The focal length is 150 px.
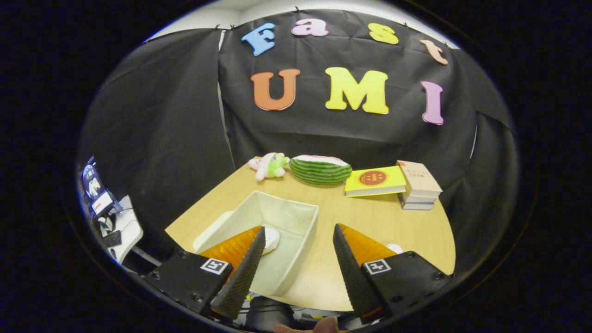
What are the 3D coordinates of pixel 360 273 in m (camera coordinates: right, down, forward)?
(0.036, 0.070, 0.066)

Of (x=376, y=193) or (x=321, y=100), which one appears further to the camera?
(x=321, y=100)

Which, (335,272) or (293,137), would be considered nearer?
(335,272)

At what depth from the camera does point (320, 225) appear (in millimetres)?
503

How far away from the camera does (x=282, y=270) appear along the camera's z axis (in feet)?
1.106

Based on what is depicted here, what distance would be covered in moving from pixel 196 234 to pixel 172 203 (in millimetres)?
595

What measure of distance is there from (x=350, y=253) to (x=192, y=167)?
1.101m

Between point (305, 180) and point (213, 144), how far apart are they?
75.3 cm

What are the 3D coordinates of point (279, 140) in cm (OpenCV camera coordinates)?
(-13.8, -23.9, 97.7)

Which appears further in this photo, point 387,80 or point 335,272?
point 387,80

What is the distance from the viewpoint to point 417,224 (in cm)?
44.4

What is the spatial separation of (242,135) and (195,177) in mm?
495

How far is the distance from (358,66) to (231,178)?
1044 millimetres

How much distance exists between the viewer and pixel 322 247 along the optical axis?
416 mm

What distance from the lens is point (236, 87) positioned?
857mm

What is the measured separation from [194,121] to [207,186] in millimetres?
553

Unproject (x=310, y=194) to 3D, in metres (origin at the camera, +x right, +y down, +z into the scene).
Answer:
(0.045, 0.112, 0.664)

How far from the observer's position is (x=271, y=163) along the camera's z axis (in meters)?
0.736

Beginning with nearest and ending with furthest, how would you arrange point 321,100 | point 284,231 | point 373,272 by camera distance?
point 373,272 → point 284,231 → point 321,100

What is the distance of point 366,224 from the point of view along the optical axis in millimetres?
487

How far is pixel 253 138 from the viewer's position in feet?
3.410

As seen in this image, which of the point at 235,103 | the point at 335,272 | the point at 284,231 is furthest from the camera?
the point at 235,103

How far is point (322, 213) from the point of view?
1.818ft
